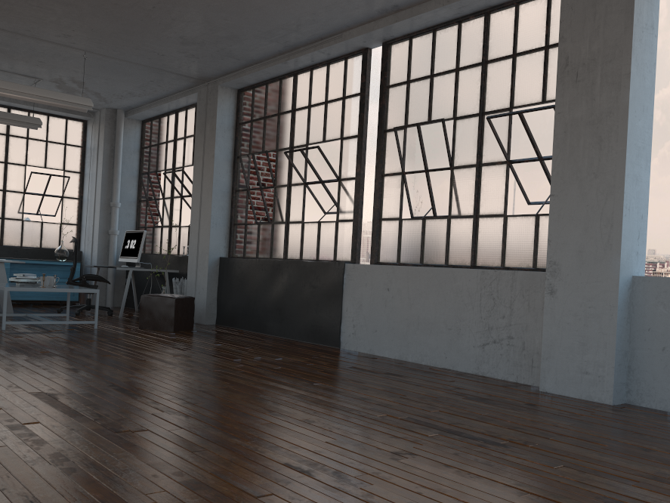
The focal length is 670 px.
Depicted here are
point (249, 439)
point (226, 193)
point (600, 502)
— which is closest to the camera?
point (600, 502)

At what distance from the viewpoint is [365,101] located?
709 centimetres

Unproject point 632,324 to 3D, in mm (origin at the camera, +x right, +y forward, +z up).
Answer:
(2054, 4646, -504)

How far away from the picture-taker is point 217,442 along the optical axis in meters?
2.98

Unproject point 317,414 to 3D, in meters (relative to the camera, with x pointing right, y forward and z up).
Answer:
(-0.10, 3.71, -0.91)

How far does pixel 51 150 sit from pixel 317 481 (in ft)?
33.6

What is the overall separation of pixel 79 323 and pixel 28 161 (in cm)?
487

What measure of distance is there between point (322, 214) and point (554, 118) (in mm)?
36578

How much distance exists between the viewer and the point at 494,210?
227 inches

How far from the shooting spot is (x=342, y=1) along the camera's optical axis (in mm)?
6179

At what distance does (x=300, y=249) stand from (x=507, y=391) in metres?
3.55

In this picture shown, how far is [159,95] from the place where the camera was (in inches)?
393

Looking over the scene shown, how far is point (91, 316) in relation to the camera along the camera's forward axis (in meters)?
9.07

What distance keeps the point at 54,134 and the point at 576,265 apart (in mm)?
9382

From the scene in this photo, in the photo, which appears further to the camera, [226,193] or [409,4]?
[226,193]

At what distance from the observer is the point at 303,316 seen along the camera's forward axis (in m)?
7.45

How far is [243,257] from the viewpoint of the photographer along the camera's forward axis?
8692 mm

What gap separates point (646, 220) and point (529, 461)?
2.52 meters

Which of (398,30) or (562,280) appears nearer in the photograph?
(562,280)

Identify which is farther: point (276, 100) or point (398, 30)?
point (276, 100)

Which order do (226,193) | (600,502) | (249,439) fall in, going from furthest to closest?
(226,193), (249,439), (600,502)

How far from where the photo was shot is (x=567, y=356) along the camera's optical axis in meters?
4.81

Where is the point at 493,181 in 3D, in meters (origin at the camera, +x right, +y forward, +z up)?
(1.36, 5.80, 0.60)
